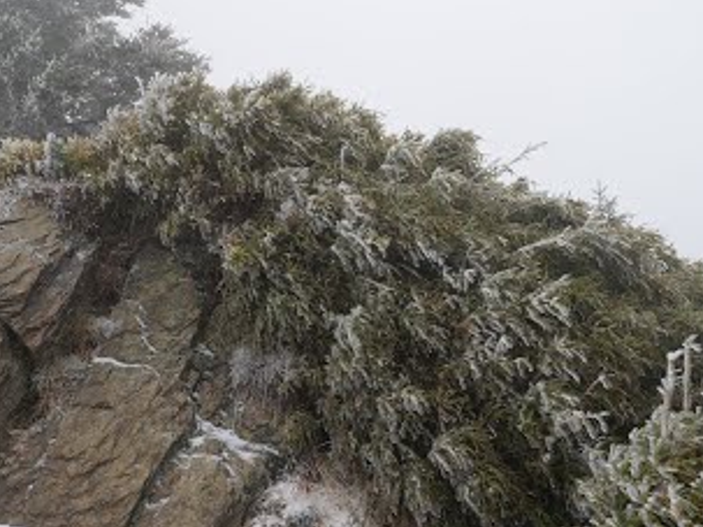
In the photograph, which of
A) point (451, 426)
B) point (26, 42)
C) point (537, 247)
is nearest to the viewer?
point (451, 426)

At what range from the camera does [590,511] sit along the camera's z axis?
4.63m

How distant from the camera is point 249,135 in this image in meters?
7.03

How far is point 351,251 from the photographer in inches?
239

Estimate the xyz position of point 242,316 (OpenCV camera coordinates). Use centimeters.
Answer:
(-124, 60, 653)

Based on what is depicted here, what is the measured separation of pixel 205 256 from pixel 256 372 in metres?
1.71

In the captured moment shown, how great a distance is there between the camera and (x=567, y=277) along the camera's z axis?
18.7 ft

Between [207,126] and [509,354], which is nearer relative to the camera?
[509,354]

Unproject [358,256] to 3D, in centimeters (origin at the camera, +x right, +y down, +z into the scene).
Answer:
(6, -7, 603)

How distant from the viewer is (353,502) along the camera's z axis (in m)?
5.76

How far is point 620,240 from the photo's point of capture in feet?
21.4

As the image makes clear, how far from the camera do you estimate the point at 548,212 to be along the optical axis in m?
7.44

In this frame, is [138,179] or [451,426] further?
[138,179]

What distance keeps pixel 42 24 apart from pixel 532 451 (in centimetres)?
1317

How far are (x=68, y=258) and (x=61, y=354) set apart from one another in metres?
1.16

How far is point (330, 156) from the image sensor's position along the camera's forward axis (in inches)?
288

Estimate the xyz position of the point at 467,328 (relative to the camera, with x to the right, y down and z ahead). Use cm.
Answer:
(111, 63, 570)

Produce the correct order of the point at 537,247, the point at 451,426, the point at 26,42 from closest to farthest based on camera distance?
the point at 451,426 → the point at 537,247 → the point at 26,42

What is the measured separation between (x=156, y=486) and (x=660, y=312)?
18.1 ft

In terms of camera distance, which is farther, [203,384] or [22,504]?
[203,384]

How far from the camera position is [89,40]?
12.2 m

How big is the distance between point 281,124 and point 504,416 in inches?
166

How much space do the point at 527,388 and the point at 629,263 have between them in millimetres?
2165
